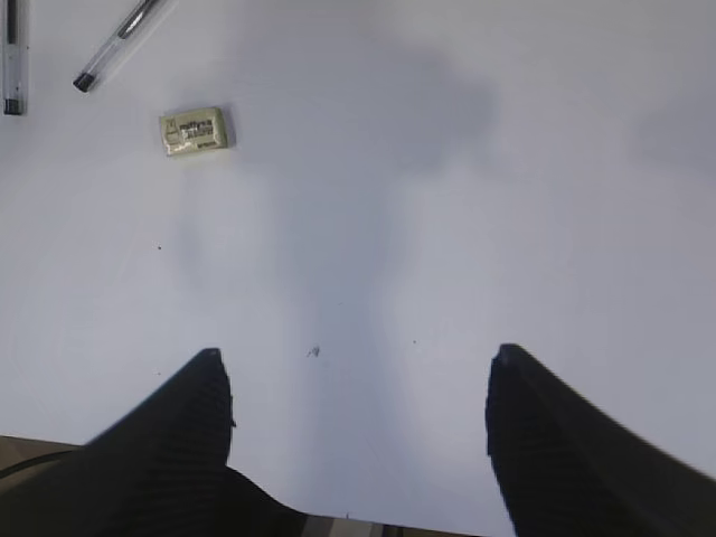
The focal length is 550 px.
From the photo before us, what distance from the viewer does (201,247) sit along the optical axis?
12.39 inches

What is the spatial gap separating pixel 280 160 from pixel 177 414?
228 millimetres

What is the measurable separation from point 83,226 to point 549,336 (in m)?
0.271

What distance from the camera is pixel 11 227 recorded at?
0.327 m

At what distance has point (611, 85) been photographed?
11.04 inches

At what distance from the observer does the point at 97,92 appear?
31.1 cm

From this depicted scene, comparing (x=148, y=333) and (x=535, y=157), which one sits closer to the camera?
(x=535, y=157)

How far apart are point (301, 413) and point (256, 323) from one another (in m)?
0.058

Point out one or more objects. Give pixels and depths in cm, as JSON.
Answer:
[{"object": "eraser", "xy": [197, 131], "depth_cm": 29.5}]

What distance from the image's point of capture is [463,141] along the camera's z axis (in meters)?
0.291

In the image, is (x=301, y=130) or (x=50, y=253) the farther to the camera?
(x=50, y=253)

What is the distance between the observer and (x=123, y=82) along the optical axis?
309 mm

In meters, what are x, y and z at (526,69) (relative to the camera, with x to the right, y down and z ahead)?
(0.086, -0.091, 0.284)

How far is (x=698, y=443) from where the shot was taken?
0.971 ft

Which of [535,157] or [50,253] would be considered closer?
[535,157]

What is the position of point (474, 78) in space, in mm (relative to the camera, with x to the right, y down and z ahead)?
(60, -88, 287)

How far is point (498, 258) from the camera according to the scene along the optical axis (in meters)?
0.296

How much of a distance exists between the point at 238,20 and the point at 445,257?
170 millimetres
